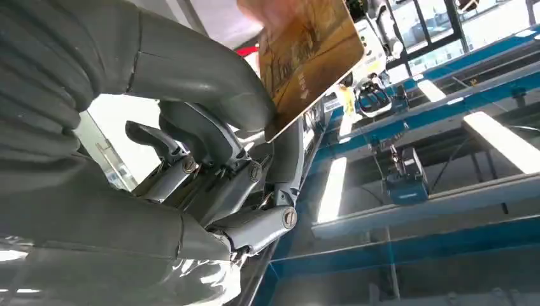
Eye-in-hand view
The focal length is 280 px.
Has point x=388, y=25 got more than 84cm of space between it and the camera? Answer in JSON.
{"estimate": true}
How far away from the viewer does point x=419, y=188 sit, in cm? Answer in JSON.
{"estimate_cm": 205}
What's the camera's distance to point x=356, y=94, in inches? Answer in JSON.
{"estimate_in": 80}
